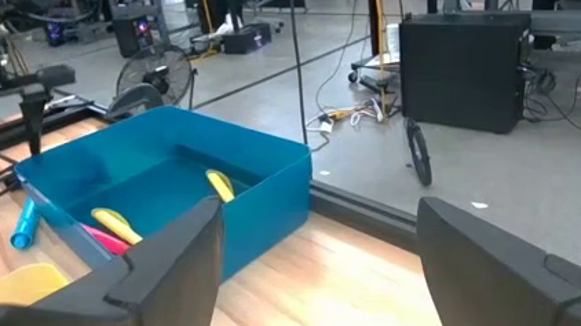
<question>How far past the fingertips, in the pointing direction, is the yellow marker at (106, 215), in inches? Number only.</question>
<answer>11.1</answer>
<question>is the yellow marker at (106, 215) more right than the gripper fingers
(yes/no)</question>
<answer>no</answer>
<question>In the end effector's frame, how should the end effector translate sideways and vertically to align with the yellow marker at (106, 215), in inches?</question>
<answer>left 7.0 and down 6.4</answer>
